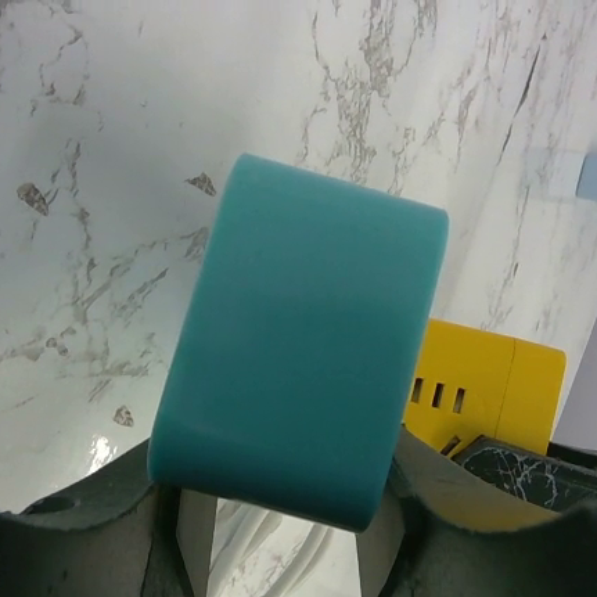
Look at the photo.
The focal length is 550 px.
Does a 2.4 in opening suffice to grasp the teal block across its width? Write 1 for yes and 0 for no.
1
What is the maximum extent of the teal block? Round it.
around 2 in
Along the viewing direction, how far away is the teal block? Round it.
around 3 in
